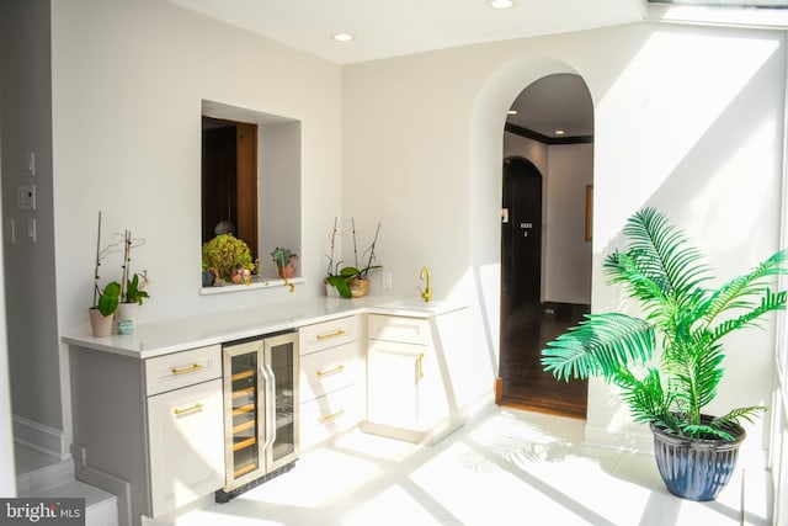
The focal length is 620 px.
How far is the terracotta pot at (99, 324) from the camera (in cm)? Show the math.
Edges: (97, 308), (97, 337)
Physical span ~ 13.4 cm
Span in the image = 337 - 308 = 29 px
Depth = focal length * physical span / span in the image = 620 * 13.4 / 29 = 286.5 cm
